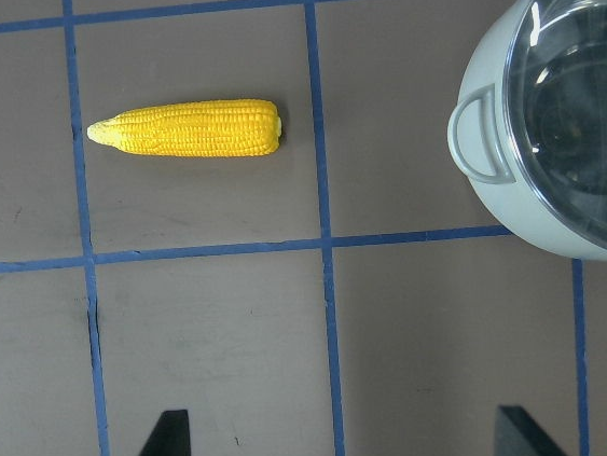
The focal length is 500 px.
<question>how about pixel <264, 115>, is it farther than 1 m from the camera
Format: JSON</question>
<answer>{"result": false}</answer>
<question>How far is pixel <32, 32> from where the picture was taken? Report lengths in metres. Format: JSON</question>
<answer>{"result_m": 0.49}</answer>
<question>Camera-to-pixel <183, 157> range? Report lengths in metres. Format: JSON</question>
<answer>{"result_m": 0.49}</answer>
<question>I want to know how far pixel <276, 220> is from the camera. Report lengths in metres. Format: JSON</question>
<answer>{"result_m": 0.49}</answer>
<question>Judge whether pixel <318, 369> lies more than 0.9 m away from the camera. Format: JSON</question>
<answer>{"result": false}</answer>
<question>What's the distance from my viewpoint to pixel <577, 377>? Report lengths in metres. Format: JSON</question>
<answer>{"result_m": 0.48}</answer>
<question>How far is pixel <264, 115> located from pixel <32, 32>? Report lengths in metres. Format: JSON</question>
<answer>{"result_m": 0.26}</answer>
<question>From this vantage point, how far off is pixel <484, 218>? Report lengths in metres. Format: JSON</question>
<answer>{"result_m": 0.48}</answer>
